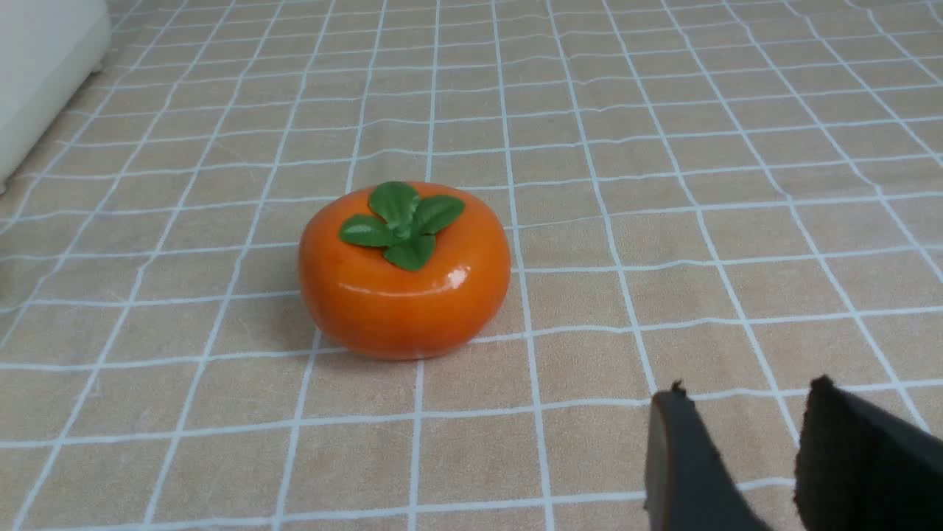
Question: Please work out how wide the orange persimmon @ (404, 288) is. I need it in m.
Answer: 0.086 metres

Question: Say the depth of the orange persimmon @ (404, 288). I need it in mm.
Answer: 253 millimetres

